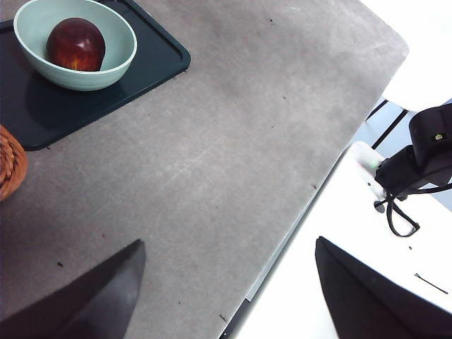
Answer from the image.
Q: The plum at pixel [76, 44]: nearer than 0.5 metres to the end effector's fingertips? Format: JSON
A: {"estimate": true}
